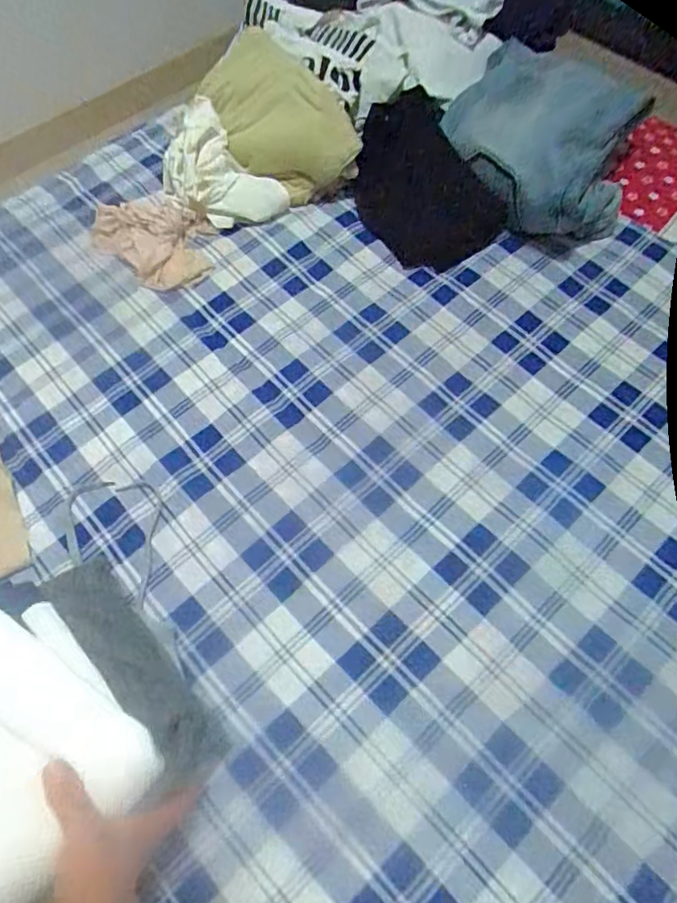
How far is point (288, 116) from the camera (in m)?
0.784
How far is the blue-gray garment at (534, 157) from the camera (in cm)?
84.0
